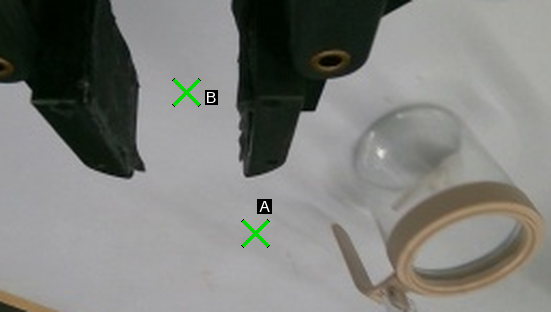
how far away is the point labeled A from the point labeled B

13.8 cm

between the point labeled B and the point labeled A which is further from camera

the point labeled A

